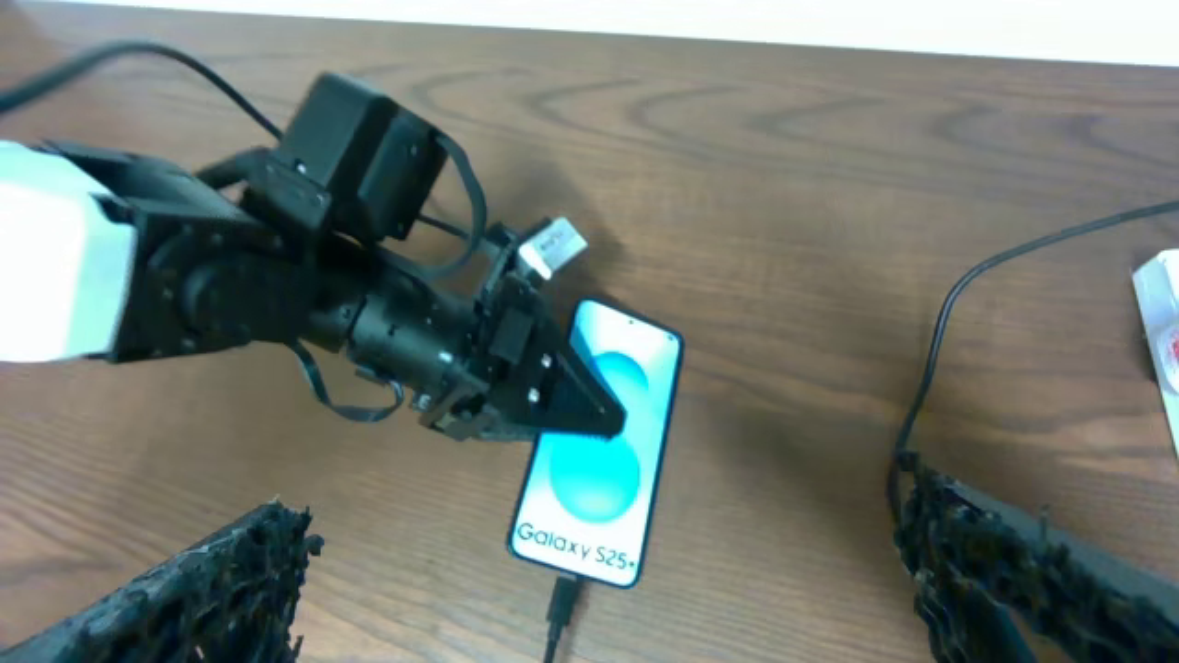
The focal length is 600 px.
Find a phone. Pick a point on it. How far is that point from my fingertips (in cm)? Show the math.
Where the fingertips would meet: at (582, 548), depth ≈ 9.5 cm
Phone: at (592, 479), depth ≈ 34.2 cm
Ahead = object depth − fingertip depth = 34.2 − 9.5 = 24.7 cm
Right of the fingertips ≈ 0.5 cm
Down from the fingertips ≈ 5.1 cm
Straight-line distance = √(ahead² + right² + down²) = √(24.7² + 0.5² + 5.1²) = 25.2 cm
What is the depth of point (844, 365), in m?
0.375
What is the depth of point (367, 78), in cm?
56.8
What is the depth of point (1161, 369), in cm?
34.6
